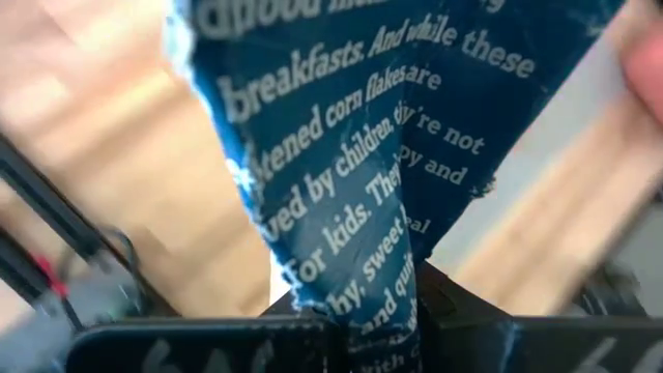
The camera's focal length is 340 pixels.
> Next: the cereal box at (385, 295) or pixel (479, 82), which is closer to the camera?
The cereal box at (385, 295)
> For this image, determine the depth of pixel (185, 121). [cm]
35 cm
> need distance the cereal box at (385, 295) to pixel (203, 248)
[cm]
32 cm
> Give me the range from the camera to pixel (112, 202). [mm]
329 mm
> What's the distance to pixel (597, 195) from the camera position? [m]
0.50 m
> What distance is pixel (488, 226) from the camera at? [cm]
45 cm
